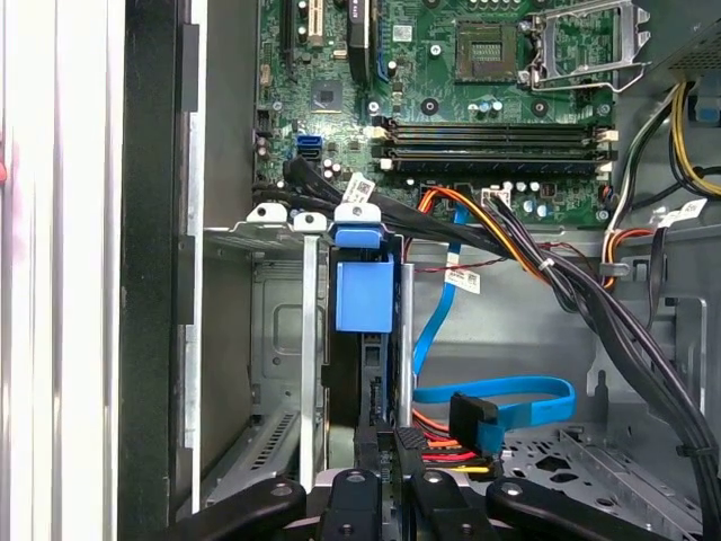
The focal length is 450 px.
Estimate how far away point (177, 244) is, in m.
0.159
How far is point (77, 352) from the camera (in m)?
0.336
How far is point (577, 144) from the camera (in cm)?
29.5
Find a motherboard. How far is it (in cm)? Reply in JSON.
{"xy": [414, 95], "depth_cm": 31.0}
